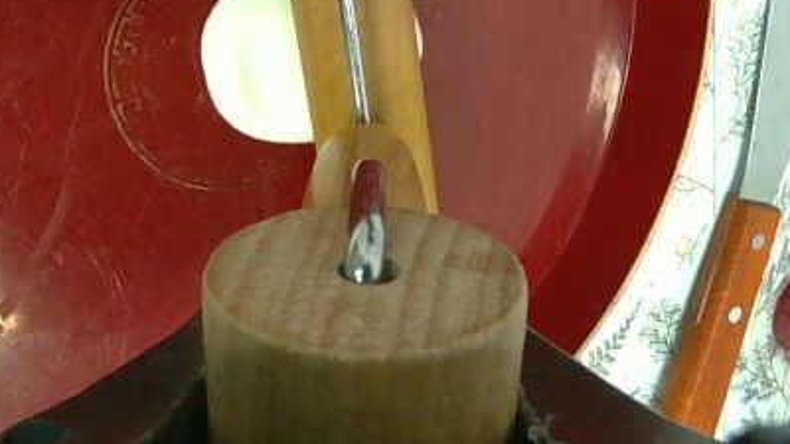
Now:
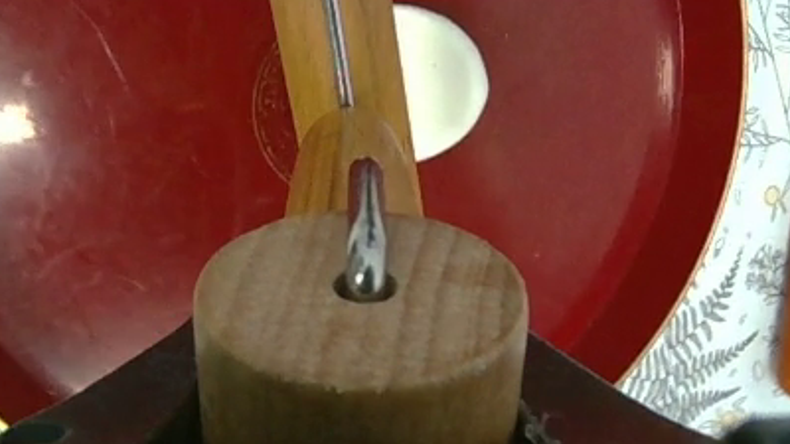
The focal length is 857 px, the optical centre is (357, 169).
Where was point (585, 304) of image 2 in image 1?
hidden
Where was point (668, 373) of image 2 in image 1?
hidden
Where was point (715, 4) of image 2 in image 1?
[677, 25]
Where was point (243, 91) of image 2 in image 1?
[97, 27]
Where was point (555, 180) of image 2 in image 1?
[463, 197]
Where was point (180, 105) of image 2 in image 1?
[5, 30]
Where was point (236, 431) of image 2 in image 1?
on the gripper
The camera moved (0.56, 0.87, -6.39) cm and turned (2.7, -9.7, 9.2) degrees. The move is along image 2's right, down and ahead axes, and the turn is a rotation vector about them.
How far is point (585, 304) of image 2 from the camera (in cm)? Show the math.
In image 1: hidden, so can't triangulate
Depth ≈ 35.0 cm
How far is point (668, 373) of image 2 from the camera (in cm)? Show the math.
In image 1: hidden, so can't triangulate
Depth ≈ 37.6 cm
